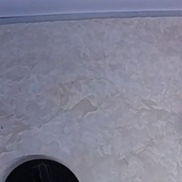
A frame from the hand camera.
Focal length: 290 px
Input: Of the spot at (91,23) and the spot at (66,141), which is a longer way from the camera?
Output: spot at (91,23)
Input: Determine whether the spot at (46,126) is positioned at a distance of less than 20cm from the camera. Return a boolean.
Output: false
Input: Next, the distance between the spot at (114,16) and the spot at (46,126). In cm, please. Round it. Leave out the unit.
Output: 29
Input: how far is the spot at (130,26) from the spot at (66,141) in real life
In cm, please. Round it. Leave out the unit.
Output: 28
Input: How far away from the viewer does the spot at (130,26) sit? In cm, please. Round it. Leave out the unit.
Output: 58
